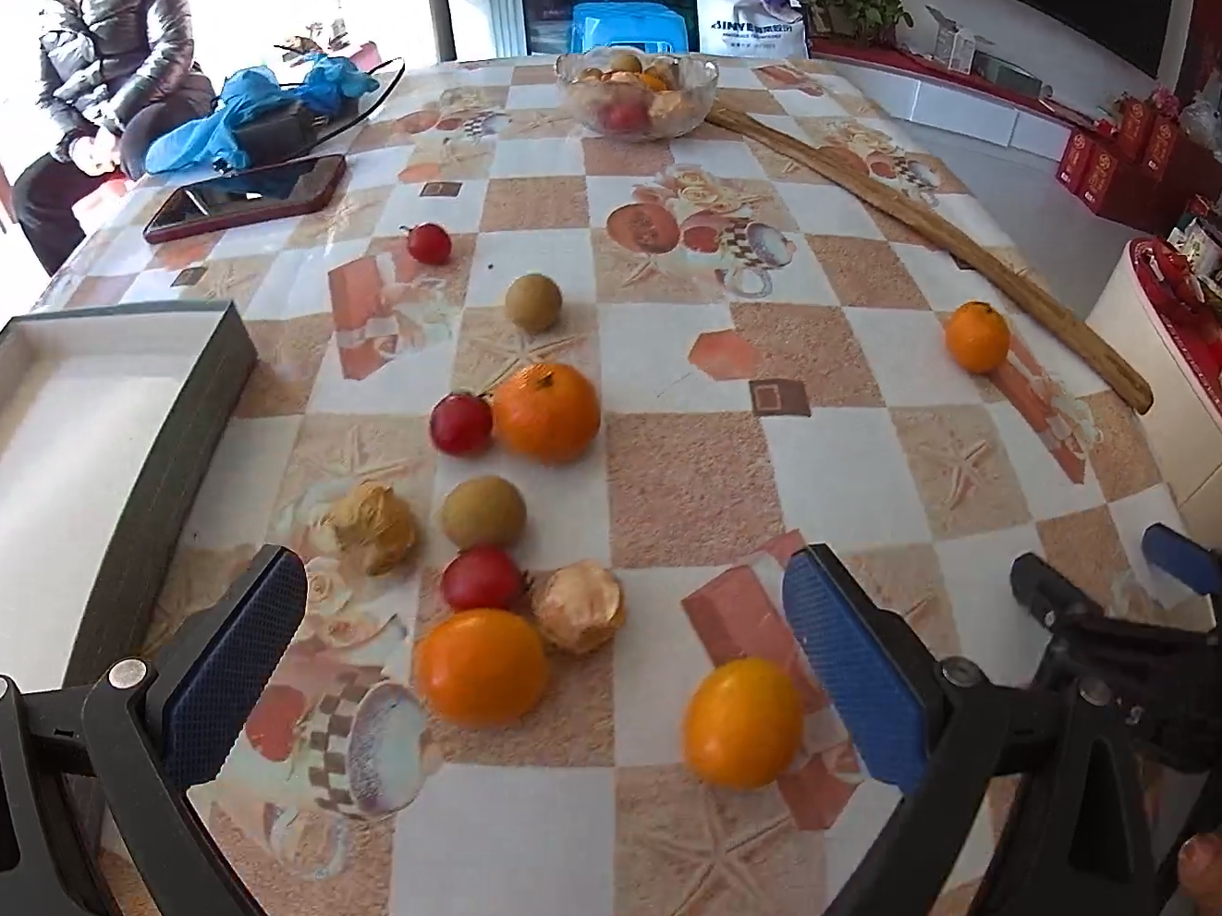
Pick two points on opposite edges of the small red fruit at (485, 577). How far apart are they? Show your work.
Real span ~ 2.4 cm
Edge pixels: (440, 579), (523, 577)
Span in the image = sqrt((523 - 440)**2 + (579 - 577)**2) = 83 px
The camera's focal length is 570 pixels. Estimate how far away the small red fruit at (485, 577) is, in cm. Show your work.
Depth = focal length * real span / span in the image = 570 * 2.4 / 83 = 16.5 cm
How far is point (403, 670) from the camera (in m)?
0.152
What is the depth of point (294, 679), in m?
0.147
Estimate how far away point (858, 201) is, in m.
0.334
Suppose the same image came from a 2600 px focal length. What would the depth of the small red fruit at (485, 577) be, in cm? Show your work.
Depth = focal length * real span / span in the image = 2600 * 2.4 / 83 = 75.2 cm
